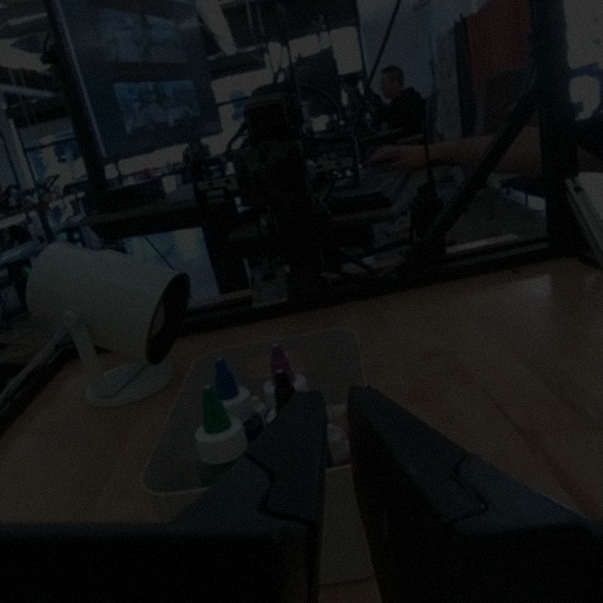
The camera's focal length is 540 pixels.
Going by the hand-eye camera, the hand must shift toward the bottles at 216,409 down.
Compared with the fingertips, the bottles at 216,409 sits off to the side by 48 millimetres to the left.
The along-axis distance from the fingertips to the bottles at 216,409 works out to 178 millimetres.
